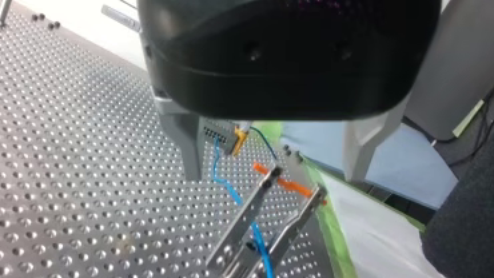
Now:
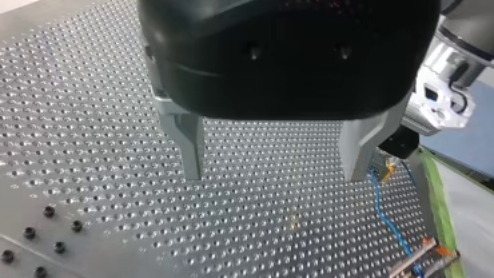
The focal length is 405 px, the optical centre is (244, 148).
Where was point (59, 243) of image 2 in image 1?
out of view
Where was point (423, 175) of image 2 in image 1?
[305, 181]
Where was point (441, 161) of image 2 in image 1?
[323, 170]
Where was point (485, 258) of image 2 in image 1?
[386, 271]
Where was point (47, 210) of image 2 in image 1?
out of view
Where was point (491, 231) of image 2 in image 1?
[389, 242]
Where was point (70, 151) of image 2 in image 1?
out of view
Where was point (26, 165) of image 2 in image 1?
out of view
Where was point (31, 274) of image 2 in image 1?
out of view
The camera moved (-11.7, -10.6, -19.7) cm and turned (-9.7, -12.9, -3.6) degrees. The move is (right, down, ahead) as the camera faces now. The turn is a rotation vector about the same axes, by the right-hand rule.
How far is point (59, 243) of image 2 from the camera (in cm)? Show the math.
Match in image 1: out of view, so can't triangulate
Estimated depth: about 37.7 cm
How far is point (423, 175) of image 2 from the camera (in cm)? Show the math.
Match in image 1: (305, 181)
Lens distortion: small
Corrected for the turn = (305, 181) rotated by (9.7, 12.9, 3.6) degrees = (403, 119)
Shift in y = 119 - 175 = -56 px
Pixels from centre = 119 - 148 = -29 px
Depth = (focal length * move down - pixels from centre * move ahead) / shift = (405 * (-10.6) - (-29) * (-19.7)) / (-56) = (-4293 - 571.3) / (-56) = -4864.3 / (-56) = 86.9 cm
